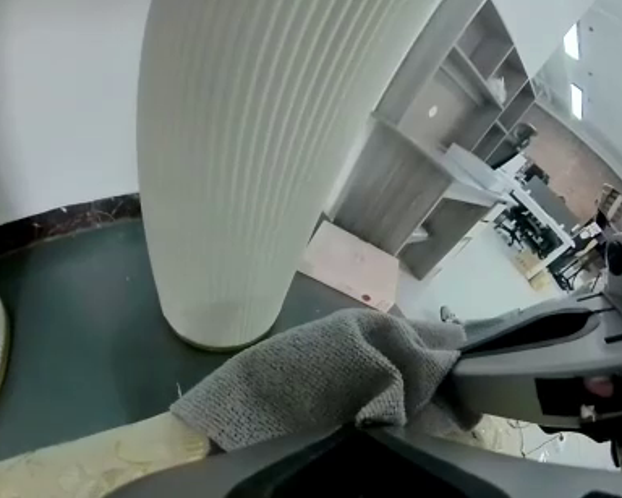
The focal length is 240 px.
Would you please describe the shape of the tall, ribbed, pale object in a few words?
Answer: Tall column with a rounded base
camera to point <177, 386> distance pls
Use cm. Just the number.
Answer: 42.5
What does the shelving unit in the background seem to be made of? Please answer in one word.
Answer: Wood
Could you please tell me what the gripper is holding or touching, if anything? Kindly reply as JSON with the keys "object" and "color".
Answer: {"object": "cloth", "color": "gray"}
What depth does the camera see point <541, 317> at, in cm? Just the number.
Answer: 9.4
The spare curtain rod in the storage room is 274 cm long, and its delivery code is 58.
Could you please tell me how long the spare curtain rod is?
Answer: It is 274 cm long.
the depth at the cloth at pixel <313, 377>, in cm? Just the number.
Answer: 10.2
